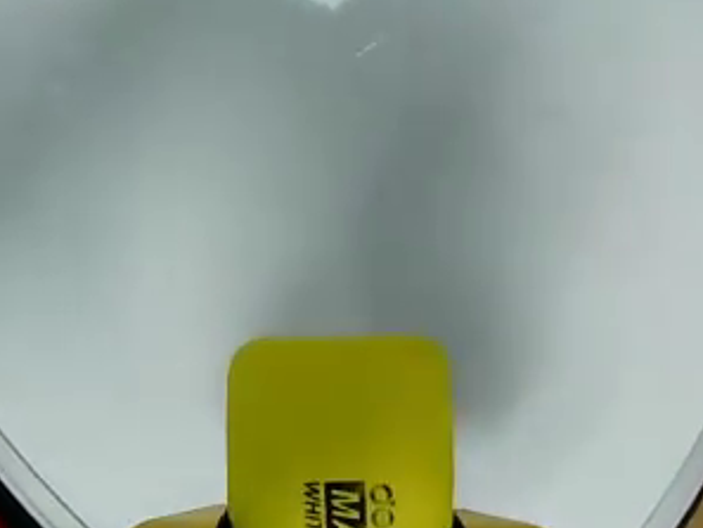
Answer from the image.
Estimate the real-world distance between the spot at (614, 349) and the spot at (93, 327). (Unit: centimetres) A rough figure will do.
=> 21
How far back from the lens is the spot at (140, 171), in centimetres? A rough figure will do.
=> 19
From this vantage point, how far off is the whiteboard @ (280, 121), in centimetres? A rough figure will do.
=> 19
distance from camera to the spot at (614, 349), in centimetres? A rough figure will do.
=> 18
